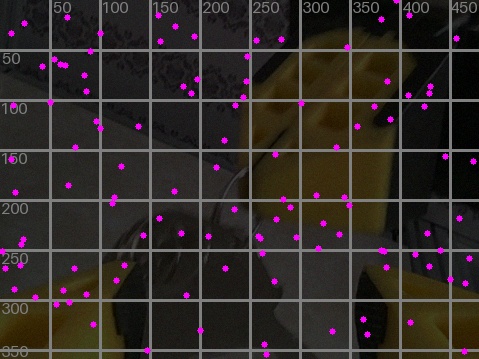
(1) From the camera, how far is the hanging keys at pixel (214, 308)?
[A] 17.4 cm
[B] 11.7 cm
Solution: B
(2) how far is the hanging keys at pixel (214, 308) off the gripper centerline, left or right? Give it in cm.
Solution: Left by 0.9 cm.
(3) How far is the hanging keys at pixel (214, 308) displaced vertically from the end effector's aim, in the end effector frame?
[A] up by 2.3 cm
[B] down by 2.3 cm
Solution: B
